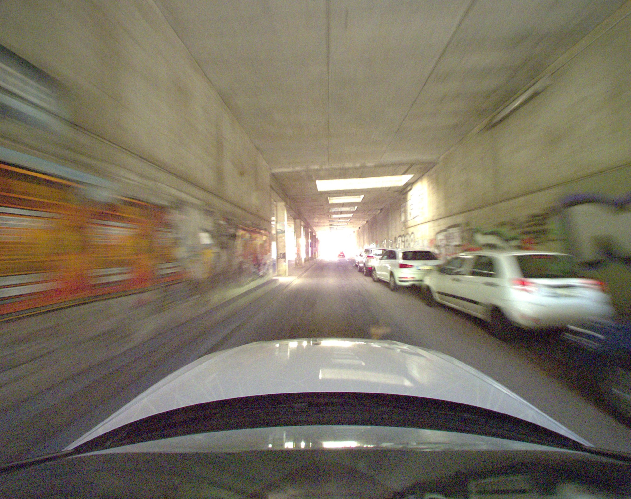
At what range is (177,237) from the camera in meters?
3.79

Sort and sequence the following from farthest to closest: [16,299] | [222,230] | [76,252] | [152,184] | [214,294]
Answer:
1. [222,230]
2. [214,294]
3. [152,184]
4. [76,252]
5. [16,299]

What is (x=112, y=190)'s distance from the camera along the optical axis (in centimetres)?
264

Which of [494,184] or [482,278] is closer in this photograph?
[482,278]

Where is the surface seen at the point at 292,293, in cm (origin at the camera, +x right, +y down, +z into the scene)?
(-100, 161, 855)

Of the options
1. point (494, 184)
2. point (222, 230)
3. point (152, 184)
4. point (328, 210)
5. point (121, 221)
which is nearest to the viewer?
point (121, 221)

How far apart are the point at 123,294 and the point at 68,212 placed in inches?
40.4

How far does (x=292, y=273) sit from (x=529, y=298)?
40.7 ft

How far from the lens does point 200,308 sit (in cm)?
439

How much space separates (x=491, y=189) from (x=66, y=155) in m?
8.73

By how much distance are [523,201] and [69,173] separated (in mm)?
8137

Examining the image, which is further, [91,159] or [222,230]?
[222,230]

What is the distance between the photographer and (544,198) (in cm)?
521

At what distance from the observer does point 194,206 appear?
14.0 ft

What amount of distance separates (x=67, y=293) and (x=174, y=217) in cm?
179

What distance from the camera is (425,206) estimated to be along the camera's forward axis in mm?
11434

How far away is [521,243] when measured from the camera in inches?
229

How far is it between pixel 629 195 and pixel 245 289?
797cm

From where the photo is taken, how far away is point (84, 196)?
2.31 meters

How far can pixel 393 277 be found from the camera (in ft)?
28.6

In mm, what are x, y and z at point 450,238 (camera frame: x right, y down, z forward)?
(5077, -367, 9199)

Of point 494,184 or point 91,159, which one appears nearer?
point 91,159

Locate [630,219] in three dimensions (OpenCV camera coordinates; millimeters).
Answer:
(4916, -449, 3734)
